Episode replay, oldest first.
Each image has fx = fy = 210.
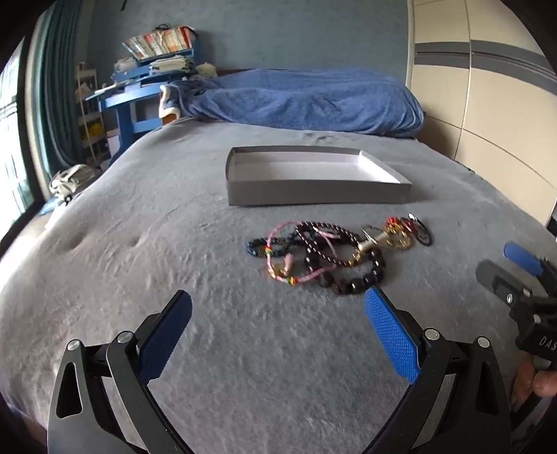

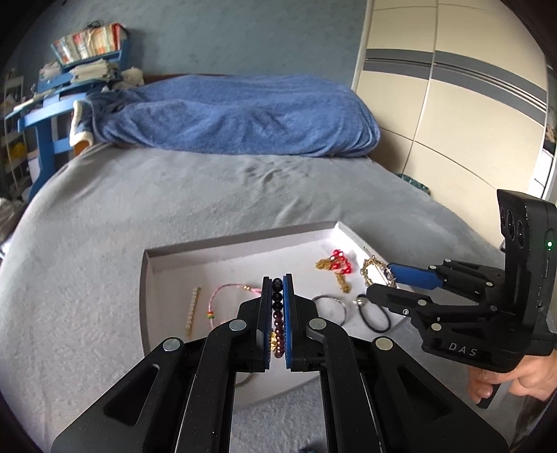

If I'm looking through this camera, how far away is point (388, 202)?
about 0.567 m
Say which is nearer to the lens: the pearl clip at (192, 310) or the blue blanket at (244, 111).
the pearl clip
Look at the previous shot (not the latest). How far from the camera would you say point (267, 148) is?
about 0.418 m
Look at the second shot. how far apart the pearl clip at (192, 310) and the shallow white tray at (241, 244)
about 0.108 m
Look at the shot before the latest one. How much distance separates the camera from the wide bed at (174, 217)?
about 0.260 m
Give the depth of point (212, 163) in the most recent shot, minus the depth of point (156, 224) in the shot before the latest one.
0.362 m
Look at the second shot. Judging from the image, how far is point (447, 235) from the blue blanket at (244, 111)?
about 0.827 m
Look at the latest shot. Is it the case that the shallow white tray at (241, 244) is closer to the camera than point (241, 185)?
yep
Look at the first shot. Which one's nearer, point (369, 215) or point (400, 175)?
point (369, 215)
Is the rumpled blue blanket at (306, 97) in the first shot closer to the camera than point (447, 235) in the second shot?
nope
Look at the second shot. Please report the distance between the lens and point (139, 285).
about 0.175 m
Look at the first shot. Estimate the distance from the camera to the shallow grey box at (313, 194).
about 0.283 m
